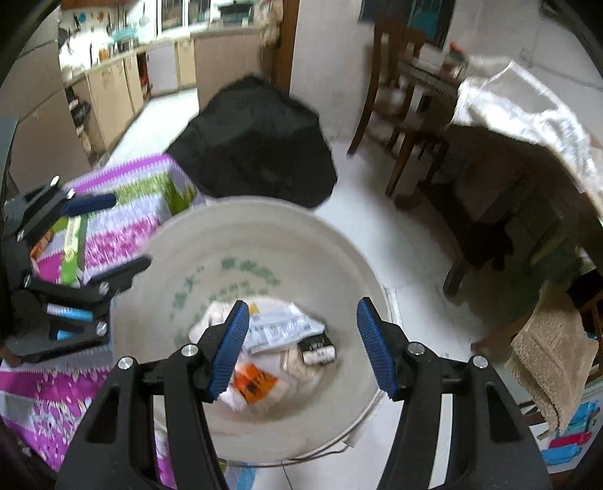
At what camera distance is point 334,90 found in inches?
46.00

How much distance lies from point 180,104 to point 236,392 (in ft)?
8.680

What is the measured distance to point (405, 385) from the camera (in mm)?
64

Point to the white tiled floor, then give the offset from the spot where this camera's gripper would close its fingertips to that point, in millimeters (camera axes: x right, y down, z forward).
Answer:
(377,226), offset (340, -137, 905)

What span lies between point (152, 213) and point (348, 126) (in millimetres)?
1476

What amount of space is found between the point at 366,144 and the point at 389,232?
82.8 cm

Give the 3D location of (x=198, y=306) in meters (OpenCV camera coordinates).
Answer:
(-0.159, 0.087, 0.313)

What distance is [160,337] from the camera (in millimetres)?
217

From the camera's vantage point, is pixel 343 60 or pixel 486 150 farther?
pixel 343 60

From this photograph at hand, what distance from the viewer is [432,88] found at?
0.404 metres

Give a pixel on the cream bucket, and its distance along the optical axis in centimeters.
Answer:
[189, 264], 25.6 centimeters

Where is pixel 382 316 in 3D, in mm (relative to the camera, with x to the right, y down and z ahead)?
(66, 57, 180)

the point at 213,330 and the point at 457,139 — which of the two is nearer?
the point at 213,330

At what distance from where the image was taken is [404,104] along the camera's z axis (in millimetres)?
1107

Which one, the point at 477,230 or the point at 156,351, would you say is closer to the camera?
the point at 156,351

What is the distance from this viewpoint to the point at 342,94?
1202 mm

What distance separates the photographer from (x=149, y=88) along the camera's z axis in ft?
6.151

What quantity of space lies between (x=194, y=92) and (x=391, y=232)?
274.7cm

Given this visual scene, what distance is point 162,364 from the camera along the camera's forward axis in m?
0.070

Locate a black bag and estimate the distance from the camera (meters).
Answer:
[256,147], 0.913 meters
